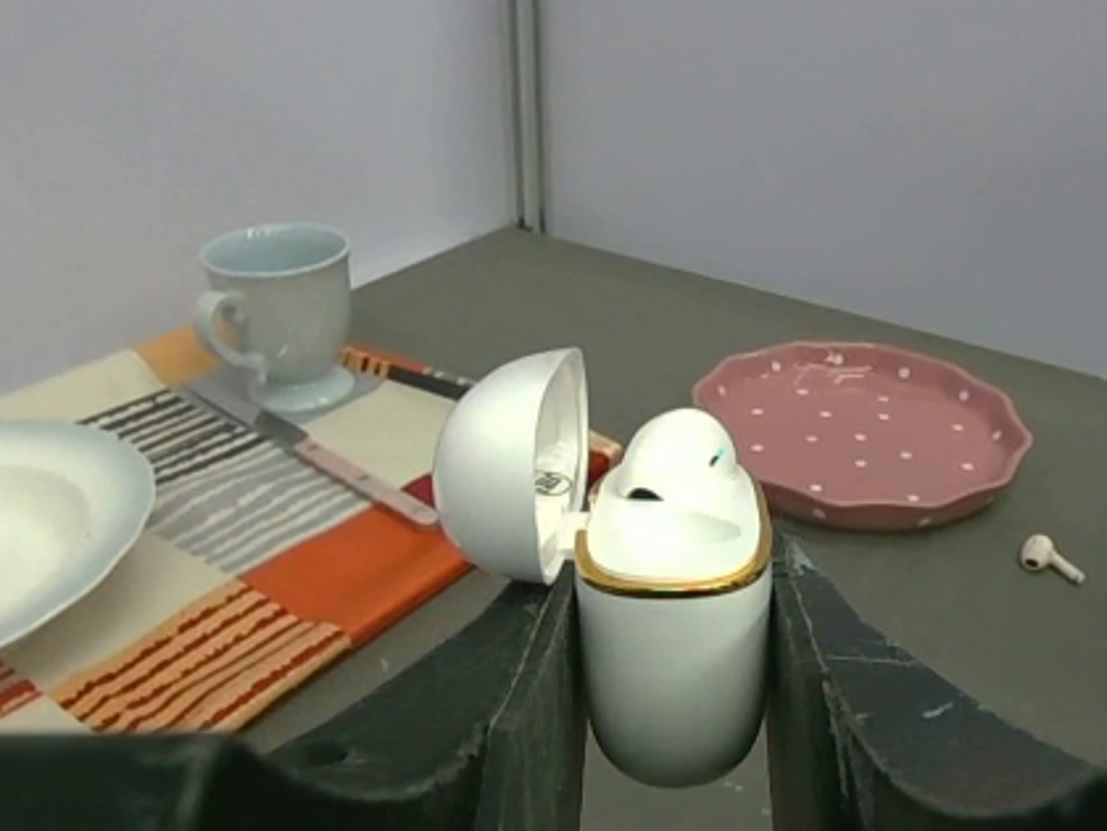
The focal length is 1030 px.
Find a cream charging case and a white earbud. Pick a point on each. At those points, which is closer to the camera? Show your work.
Cream charging case: pixel (670, 547), depth ≈ 11.0 cm
White earbud: pixel (1039, 552), depth ≈ 51.3 cm
Compare the depths: 11.0 < 51.3
Closer: cream charging case
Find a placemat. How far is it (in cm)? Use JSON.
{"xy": [267, 571], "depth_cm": 49.1}
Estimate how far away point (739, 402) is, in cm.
64.1
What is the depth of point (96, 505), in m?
0.486
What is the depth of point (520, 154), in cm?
96.8
